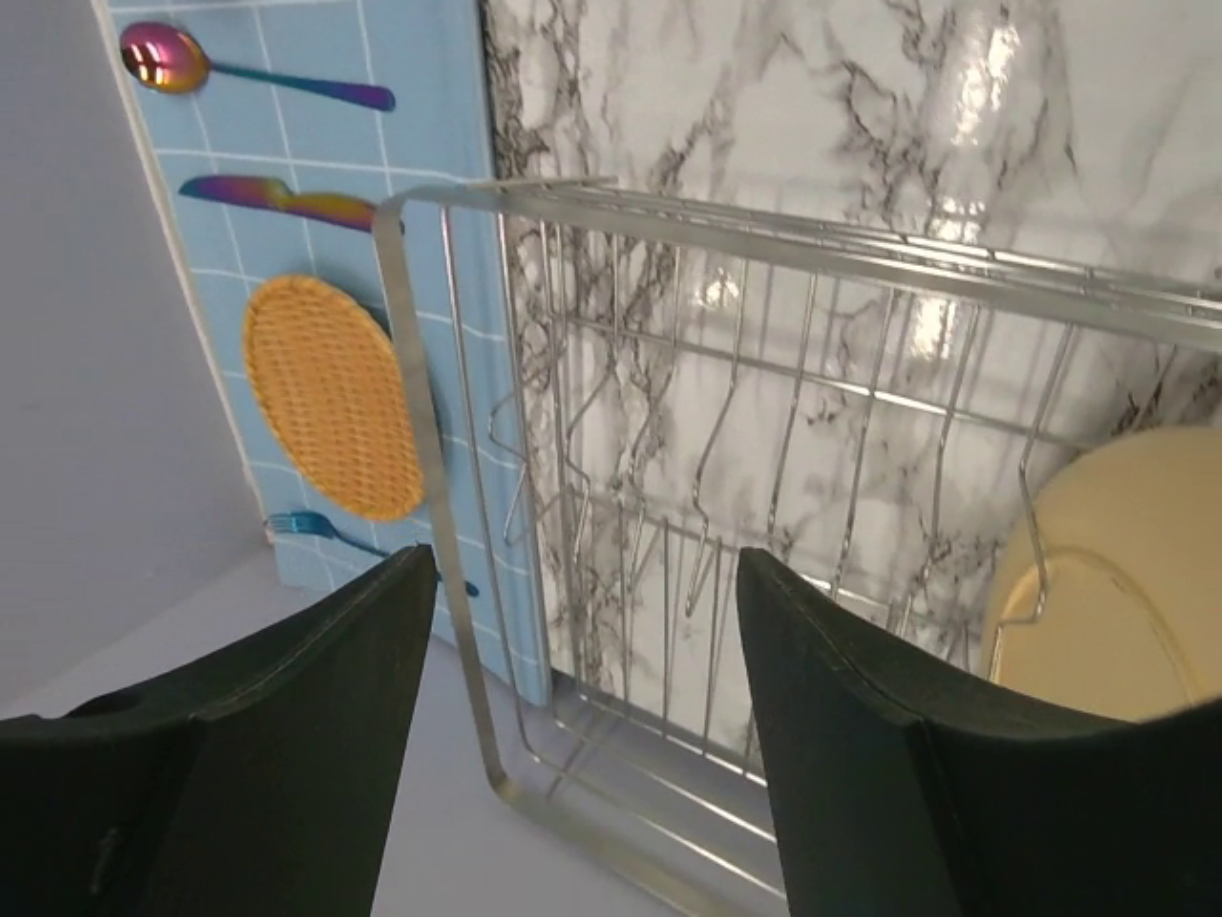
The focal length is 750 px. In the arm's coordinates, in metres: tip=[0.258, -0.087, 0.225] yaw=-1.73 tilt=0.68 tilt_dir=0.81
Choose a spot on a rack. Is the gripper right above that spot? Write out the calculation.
Rack: at (850, 400)
Spot straight below the gripper: (887, 299)
Gap right in the image ~ -0.009 m
Gap up in the image ~ -0.048 m
Image right, in the arm's axes = (cos(yaw), sin(yaw)) = (cos(-1.73), sin(-1.73)) = (-0.159, -0.987)
Image up, in the arm's axes = (-sin(yaw), cos(yaw)) = (0.987, -0.159)
Move = gap right * image right + gap up * image up = -0.009 * (-0.159, -0.987) + (-0.048) * (0.987, -0.159) = (-0.046, 0.017) m
Target = tip + move = (0.258, -0.087) + (-0.046, 0.017) = (0.212, -0.070) m
Length of the move = sqrt((-0.046)**2 + 0.017**2) = 0.049 m
Lined up (within 0.02 m)? 0.049 >= 0.02, so no
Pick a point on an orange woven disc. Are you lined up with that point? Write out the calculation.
Orange woven disc: at (319, 358)
Spot straight below the gripper: (887, 299)
Gap right in the image ~ -0.361 m
Gap up in the image ~ -0.093 m
Image right, in the arm's axes = (cos(yaw), sin(yaw)) = (cos(-1.73), sin(-1.73)) = (-0.159, -0.987)
Image up, in the arm's axes = (-sin(yaw), cos(yaw)) = (0.987, -0.159)
Move = gap right * image right + gap up * image up = -0.361 * (-0.159, -0.987) + (-0.093) * (0.987, -0.159) = (-0.034, 0.371) m
Target = tip + move = (0.258, -0.087) + (-0.034, 0.371) = (0.224, 0.284) m
Length of the move = sqrt((-0.034)**2 + 0.371**2) = 0.373 m
Lined up (within 0.02 m)? 0.373 >= 0.02, so no
